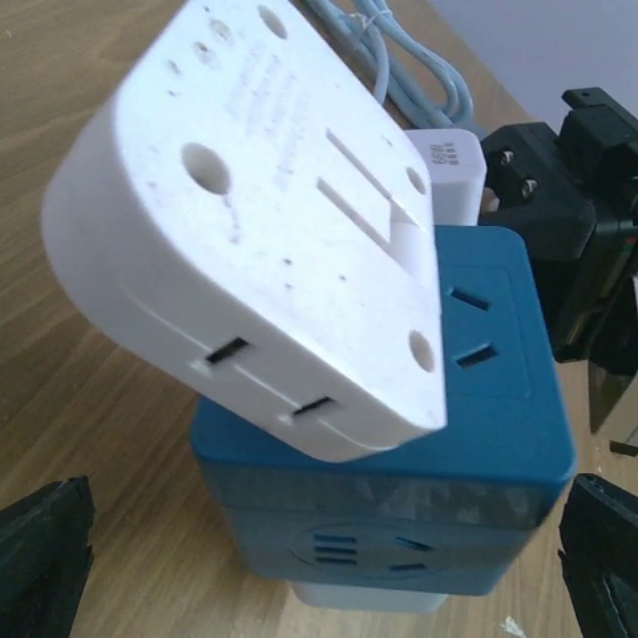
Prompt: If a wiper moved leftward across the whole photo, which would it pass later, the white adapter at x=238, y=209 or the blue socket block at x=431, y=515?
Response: The white adapter

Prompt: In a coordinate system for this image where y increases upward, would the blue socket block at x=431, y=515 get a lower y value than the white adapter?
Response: Yes

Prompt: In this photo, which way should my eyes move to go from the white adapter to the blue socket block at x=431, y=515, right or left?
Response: Right

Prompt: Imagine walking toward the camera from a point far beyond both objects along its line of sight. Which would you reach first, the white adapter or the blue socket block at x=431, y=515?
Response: The blue socket block

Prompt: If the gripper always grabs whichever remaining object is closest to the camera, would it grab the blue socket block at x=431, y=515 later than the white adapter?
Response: Yes

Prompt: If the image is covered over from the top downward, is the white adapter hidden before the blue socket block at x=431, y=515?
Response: Yes

